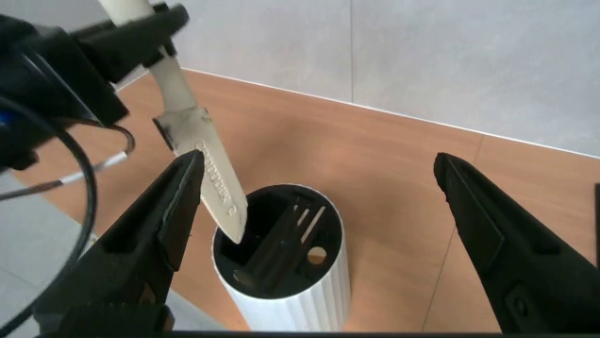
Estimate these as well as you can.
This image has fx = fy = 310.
What's the z-distance of the surface at [554, 216] from the camera? Tell me briefly.
About 553 millimeters.
Using depth, how far is the surface at [271, 245] from the surface at [202, 73]? Tell me briefly.
Around 936 millimeters.
What's farther from the viewpoint: the surface at [250, 175] or the surface at [271, 245]? Tell me briefly.
Probably the surface at [250, 175].
What's the depth of the surface at [322, 41] in this frame? Answer in a sentence.
It's about 753 millimeters away.
